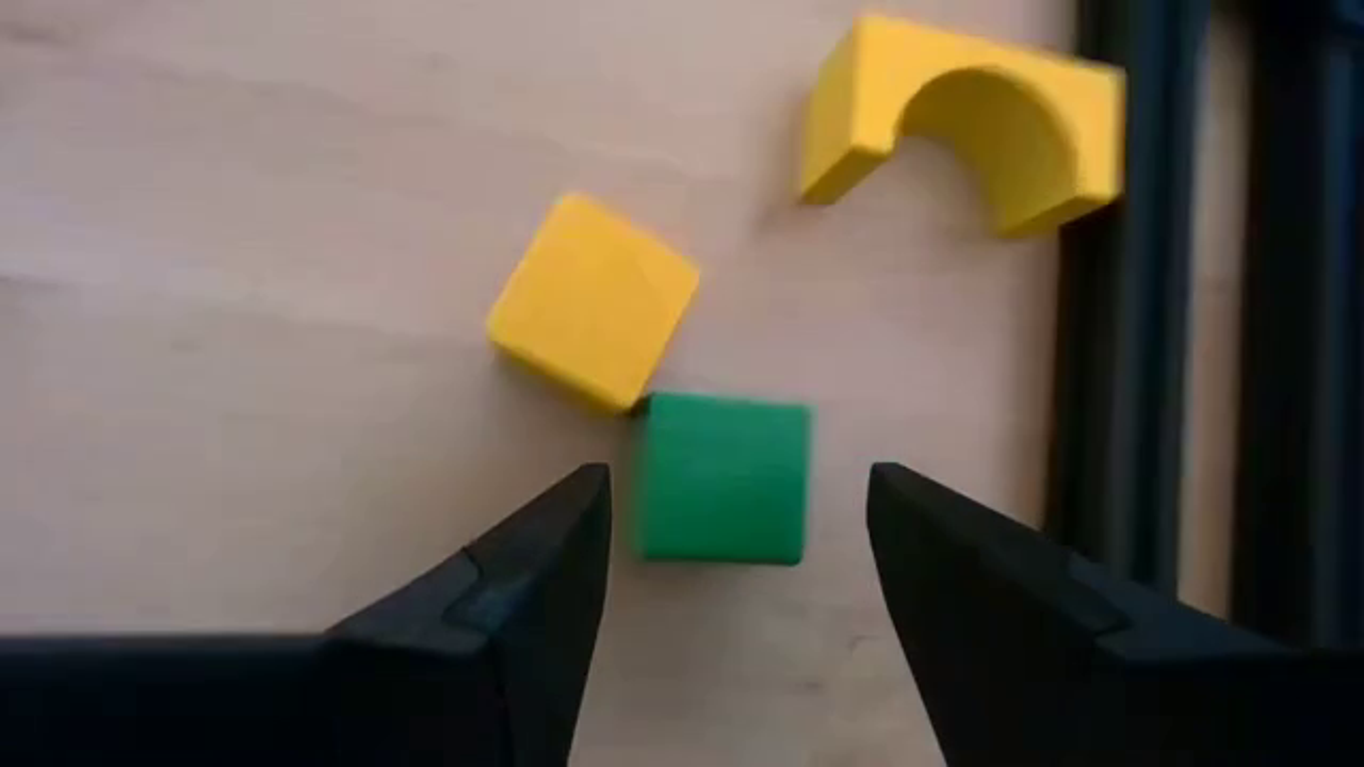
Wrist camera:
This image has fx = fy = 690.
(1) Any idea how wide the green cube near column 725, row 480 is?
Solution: 3.3 cm
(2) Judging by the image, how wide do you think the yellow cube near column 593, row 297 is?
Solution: 3.1 cm
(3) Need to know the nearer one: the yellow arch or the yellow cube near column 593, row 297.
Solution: the yellow cube
